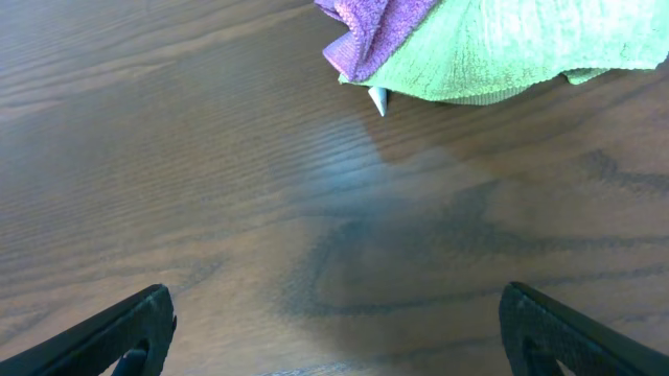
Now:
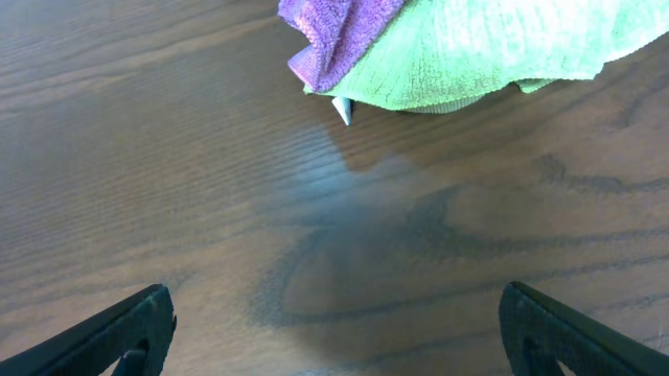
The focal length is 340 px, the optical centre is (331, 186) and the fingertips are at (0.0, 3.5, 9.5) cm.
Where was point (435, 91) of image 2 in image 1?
[479, 81]
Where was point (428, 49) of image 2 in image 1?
[473, 37]
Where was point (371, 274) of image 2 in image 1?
[406, 267]
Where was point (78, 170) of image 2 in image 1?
[117, 157]
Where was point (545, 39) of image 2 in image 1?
[604, 24]
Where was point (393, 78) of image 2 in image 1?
[433, 68]
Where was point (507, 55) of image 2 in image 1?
[560, 43]
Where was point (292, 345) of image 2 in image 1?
[323, 335]
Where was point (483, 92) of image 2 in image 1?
[531, 82]
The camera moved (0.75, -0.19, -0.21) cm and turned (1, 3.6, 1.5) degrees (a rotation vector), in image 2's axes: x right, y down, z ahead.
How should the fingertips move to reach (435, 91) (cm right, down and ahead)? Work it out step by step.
In image 1: (479, 81)
Lens distortion: small
With the camera's turn undone = (479, 81) rotated by (-1, -3.6, -1.5) degrees = (451, 86)
Shift in x = 451 − 435 = 16 px
Pixels from centre = 451 − 331 = 120 px
Depth = (focal length × move right − pixels from centre × move ahead) / shift = (340 × 0.75 − 120 × (-0.21)) / 16 = (255 − (-25.2)) / 16 = 280.2 / 16 = 17.5 cm
Right of the camera = (x − centre x) × depth / focal length = (435 − 331) × 17.5 / 340 = 5.4 cm
Down from the camera = (y − centre y) × depth / focal length = (91 − 186) × 17.5 / 340 = -4.9 cm
From the fingertips = (right, down, depth) − fingertips = (5.4, -4.9, 17.5) − (0.0, 3.5, 9.5) = (5.4, -8.4, 8.0) cm
Would the fingertips close on that exact spot? no
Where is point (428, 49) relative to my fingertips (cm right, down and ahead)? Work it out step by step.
In image 1: (473, 37)
Lens distortion: small
With the camera's turn undone = (473, 37) rotated by (-1, -3.6, -1.5) degrees = (444, 44)
Shift in x = 444 − 428 = 16 px
Pixels from centre = 444 − 331 = 113 px
Depth = (focal length × move right − pixels from centre × move ahead) / shift = (340 × 0.75 − 113 × (-0.21)) / 16 = (255 − (-23.73)) / 16 = 278.73 / 16 = 17.4 cm
Right of the camera = (x − centre x) × depth / focal length = (428 − 331) × 17.4 / 340 = 5.0 cm
Down from the camera = (y − centre y) × depth / focal length = (49 − 186) × 17.4 / 340 = -7.0 cm
From the fingertips = (right, down, depth) − fingertips = (5.0, -7.0, 17.4) − (0.0, 3.5, 9.5) = (5.0, -10.5, 7.9) cm
Would the fingertips close on that exact spot? no
